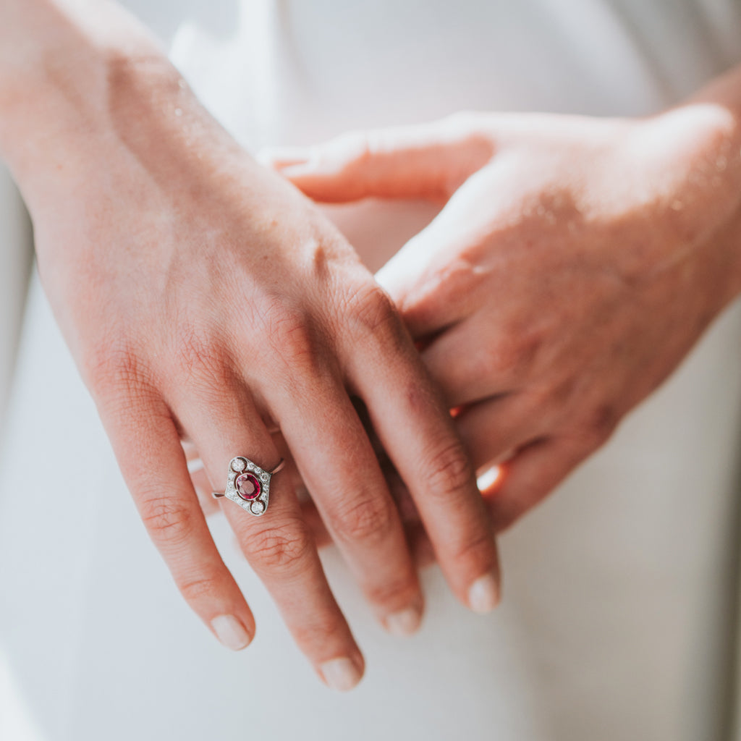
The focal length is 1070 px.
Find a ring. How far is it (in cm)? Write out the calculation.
Location: (248, 485)
Edge pixels: (247, 511), (249, 459)
Size in pixels = sqrt((249 - 247)^2 + (511 - 459)^2) = 52 px
Actual size: about 1.4 cm
Depth = focal length * actual size / size in pixels = 1070 * 1.4 / 52 = 28.8 cm
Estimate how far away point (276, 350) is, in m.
0.290
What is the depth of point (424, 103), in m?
0.364
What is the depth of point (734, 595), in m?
0.415
